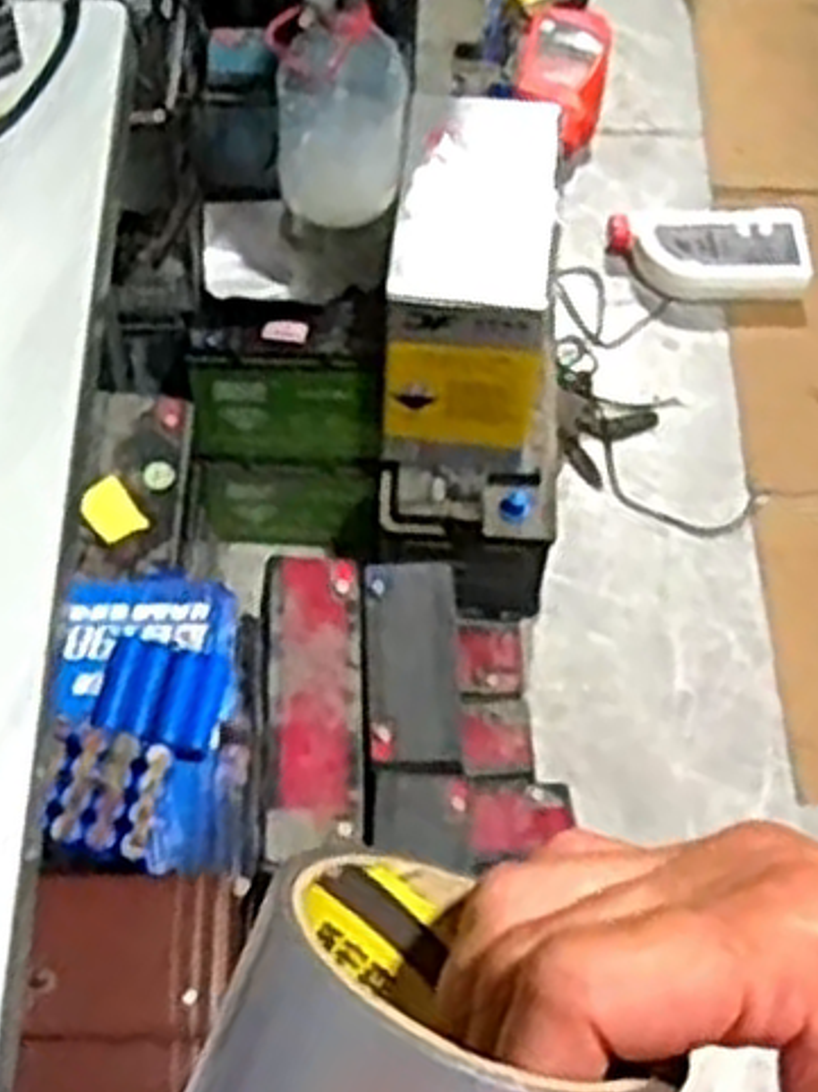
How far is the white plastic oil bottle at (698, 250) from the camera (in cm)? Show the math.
Endpoints: (608, 257), (810, 251)
Actual size ≈ 23.9 cm
Size in the image = √((810 - 608)² + (257 - 251)²) = 202 px
Focal length ≈ 1550 px
Depth = focal length × actual size / size in the image = 1550 × 23.9 / 202 = 183.4 cm
